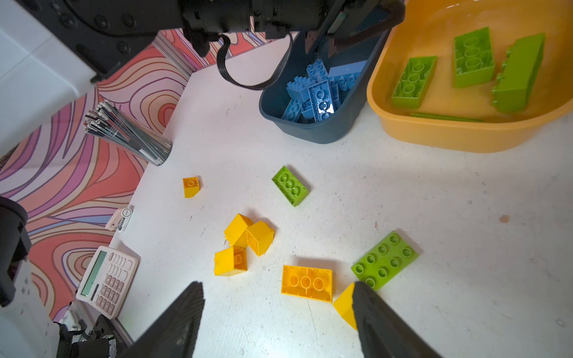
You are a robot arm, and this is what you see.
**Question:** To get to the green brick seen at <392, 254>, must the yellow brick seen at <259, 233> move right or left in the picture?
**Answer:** right

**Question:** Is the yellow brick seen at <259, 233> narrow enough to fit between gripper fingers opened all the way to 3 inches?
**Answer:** yes

